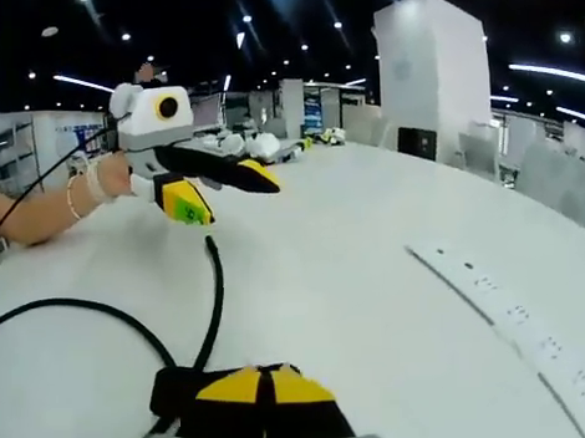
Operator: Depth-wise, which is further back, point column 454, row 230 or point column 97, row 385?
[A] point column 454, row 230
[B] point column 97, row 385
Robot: [A]
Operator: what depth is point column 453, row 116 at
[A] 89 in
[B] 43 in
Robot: [A]
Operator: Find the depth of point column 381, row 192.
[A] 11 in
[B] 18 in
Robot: [B]
